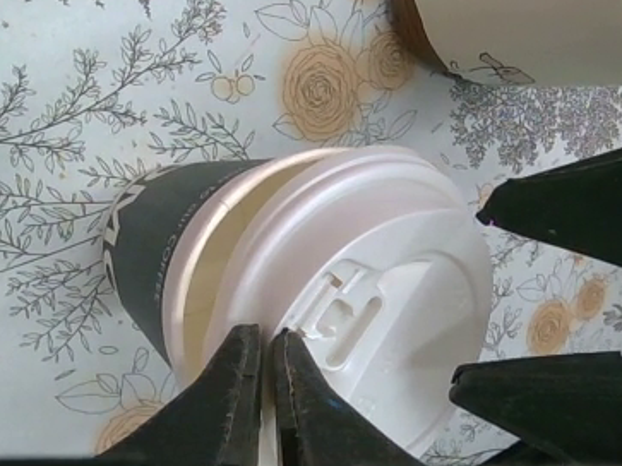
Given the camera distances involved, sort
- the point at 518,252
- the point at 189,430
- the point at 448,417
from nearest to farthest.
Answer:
the point at 189,430 → the point at 448,417 → the point at 518,252

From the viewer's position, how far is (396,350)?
17.0 cm

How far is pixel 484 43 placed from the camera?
0.281 meters

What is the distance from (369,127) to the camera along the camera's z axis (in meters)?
0.315

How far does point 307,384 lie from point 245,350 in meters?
0.022

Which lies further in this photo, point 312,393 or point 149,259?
point 149,259

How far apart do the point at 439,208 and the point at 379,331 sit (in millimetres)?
33

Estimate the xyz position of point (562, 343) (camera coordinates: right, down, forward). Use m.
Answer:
(0.158, 0.070, 0.427)

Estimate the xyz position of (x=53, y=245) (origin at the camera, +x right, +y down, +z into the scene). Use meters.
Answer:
(-0.095, 0.005, 0.244)

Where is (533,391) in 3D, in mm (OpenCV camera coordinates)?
(49, 35, 148)

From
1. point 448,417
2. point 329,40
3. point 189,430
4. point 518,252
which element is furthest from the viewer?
point 518,252

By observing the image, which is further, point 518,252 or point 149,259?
point 518,252

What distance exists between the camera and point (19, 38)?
8.93 inches

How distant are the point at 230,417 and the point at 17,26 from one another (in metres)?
0.187

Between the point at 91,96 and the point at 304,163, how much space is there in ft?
0.362

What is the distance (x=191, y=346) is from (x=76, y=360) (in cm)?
11.0

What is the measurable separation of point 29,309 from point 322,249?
146mm

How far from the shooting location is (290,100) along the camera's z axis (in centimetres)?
29.0

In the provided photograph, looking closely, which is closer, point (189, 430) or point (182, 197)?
point (189, 430)

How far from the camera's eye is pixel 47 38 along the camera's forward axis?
23.2 centimetres

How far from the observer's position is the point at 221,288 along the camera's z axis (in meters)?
0.155

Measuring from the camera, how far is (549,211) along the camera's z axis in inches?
7.97

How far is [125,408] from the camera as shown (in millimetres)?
270
